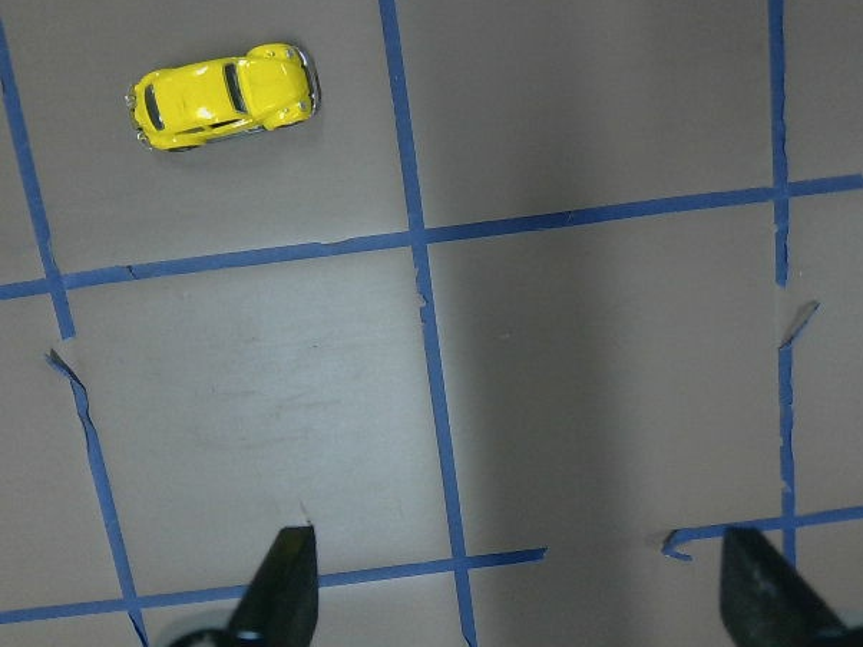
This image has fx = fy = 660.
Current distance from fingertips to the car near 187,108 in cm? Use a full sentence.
The car near 187,108 lies roughly 33.7 centimetres from the fingertips.
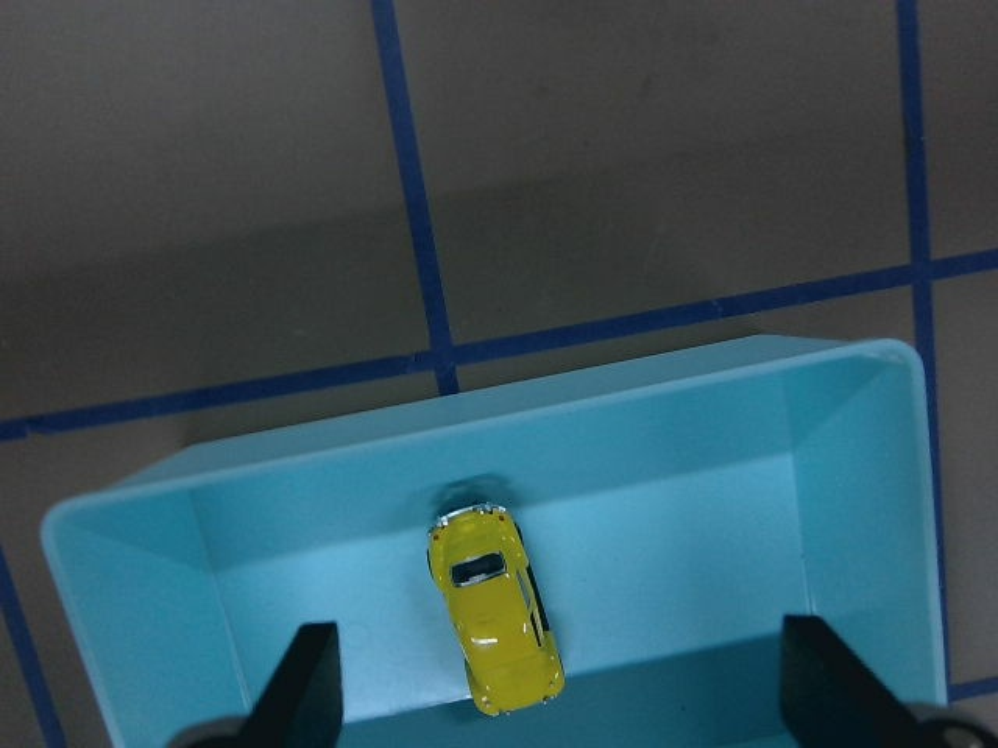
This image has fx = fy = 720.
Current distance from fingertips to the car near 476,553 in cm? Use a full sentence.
The car near 476,553 lies roughly 18.7 centimetres from the fingertips.
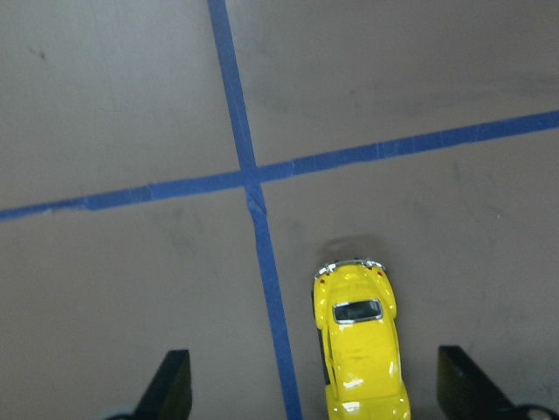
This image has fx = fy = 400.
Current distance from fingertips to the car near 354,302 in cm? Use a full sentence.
The car near 354,302 lies roughly 7.2 centimetres from the fingertips.
